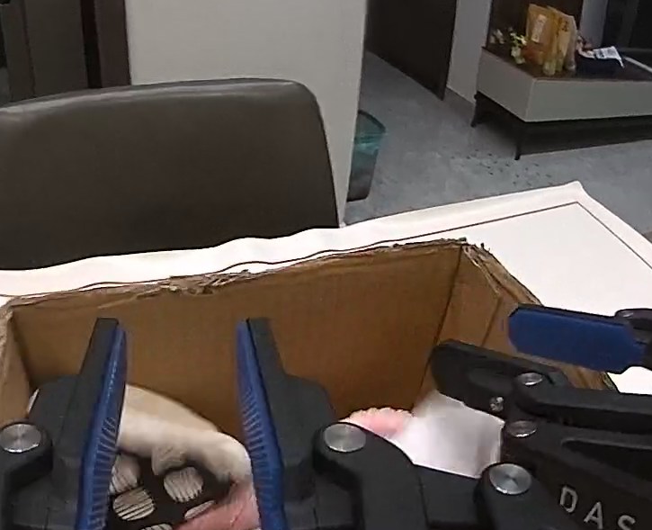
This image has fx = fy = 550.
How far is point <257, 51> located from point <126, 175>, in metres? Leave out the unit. 0.85
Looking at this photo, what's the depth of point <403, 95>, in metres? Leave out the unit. 2.89
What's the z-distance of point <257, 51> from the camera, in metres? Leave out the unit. 1.26
